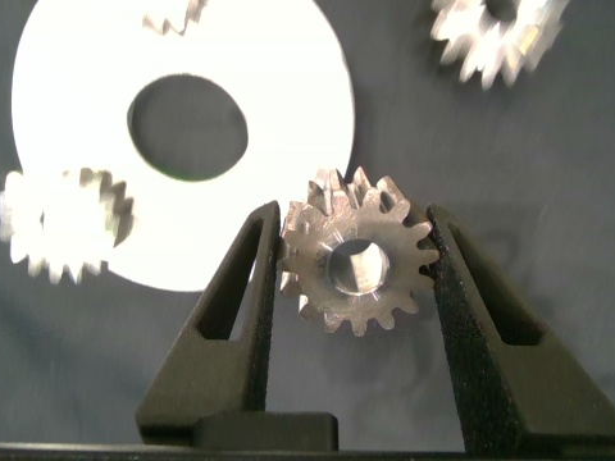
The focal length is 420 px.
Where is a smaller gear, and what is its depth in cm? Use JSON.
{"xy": [64, 215], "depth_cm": 15.4}
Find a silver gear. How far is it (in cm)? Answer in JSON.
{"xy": [355, 283], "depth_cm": 11.4}
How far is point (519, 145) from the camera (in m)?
0.20
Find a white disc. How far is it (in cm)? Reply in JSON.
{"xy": [260, 45], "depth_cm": 17.3}
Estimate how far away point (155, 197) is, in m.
0.18
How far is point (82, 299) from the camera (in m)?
0.20
